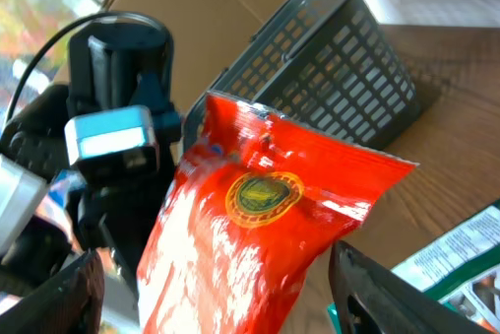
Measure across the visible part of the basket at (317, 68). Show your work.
Physical size ~ 36.8 cm
Edge pixels: (268, 20), (393, 137)
Size in pixels = sqrt((393 - 268)**2 + (137 - 20)**2) = 171 px
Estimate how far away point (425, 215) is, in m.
0.462
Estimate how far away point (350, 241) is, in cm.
53.5
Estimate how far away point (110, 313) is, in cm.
47.1
